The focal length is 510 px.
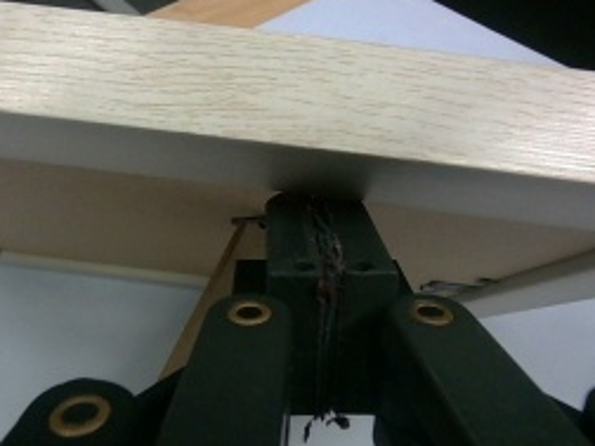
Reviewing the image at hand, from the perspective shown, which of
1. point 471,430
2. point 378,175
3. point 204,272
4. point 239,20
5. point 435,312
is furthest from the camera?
point 239,20

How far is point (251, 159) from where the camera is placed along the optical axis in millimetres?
93

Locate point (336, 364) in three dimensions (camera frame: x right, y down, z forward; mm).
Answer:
(6, 22, 81)

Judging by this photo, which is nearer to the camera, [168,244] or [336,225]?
[336,225]

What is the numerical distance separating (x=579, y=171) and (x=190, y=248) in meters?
0.15

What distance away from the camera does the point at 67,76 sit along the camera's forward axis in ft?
0.26

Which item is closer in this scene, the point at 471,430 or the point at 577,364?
the point at 471,430

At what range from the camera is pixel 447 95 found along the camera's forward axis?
0.10 metres

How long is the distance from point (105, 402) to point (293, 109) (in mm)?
54

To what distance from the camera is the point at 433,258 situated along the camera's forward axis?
184 mm

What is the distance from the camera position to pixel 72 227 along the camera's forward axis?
7.70 inches

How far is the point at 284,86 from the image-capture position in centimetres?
8.3

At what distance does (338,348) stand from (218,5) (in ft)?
1.48

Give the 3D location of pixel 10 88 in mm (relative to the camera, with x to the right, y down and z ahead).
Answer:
(-46, -22, 78)

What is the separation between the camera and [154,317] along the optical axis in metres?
0.25

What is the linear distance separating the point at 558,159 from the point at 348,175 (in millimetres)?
38

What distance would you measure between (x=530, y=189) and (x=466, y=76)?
0.082 ft

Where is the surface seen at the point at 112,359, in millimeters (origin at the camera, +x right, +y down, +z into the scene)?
(-86, 64, 233)

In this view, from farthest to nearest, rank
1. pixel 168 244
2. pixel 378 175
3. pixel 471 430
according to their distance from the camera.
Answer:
pixel 168 244 > pixel 378 175 > pixel 471 430

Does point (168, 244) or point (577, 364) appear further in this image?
point (577, 364)

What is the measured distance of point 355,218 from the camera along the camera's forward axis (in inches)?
3.56

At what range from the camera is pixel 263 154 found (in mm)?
94

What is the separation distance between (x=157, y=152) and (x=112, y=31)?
23 millimetres
